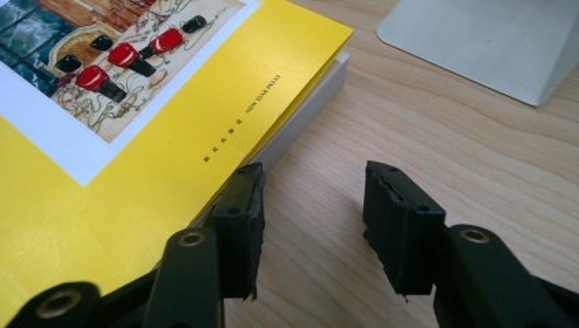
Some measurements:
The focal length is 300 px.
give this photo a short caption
a robot gripper reaching toward a yellow book on a wooden table.

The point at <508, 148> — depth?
4.9 inches

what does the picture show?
two black gripper fingers are open over a light wood-grain surface, with a yellow illustrated book on the left and part of a flat pale grey object at the top right.

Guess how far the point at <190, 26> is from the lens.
4.8 inches

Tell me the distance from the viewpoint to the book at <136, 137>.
4.1 inches

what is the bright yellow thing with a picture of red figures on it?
it's a book with an illustrated cover.

